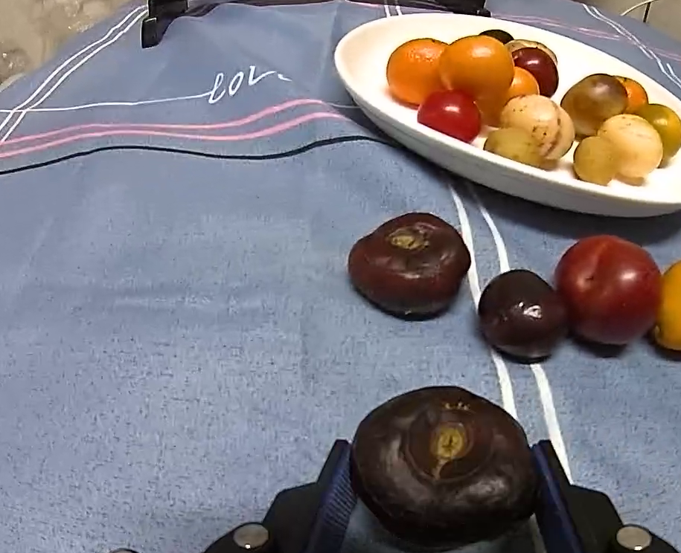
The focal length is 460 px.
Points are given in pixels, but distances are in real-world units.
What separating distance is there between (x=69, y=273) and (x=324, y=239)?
0.368ft

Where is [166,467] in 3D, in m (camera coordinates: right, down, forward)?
(-0.054, 0.053, 0.121)

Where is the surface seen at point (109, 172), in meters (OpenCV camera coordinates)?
(-0.124, -0.057, 0.216)

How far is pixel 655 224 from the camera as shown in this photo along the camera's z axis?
0.202m

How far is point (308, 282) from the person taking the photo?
168 millimetres

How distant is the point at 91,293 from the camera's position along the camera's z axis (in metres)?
0.166

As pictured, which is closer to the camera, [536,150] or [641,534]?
[641,534]

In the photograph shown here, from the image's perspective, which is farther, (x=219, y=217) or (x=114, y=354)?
(x=219, y=217)

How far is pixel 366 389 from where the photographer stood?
140 millimetres

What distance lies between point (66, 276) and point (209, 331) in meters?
0.079

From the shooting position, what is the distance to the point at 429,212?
18.8cm

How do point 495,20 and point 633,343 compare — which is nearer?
point 633,343

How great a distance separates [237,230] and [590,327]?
141mm

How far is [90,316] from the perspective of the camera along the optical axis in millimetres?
158

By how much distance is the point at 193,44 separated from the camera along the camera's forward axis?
0.358m

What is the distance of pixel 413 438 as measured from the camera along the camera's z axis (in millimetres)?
104

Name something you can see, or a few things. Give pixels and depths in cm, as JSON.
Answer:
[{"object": "dark brown fruit", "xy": [445, 464], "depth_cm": 9.8}, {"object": "white plate", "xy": [664, 201], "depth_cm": 16.4}, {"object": "tabletop", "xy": [106, 345], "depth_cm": 14.9}]

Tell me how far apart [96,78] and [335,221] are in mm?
280
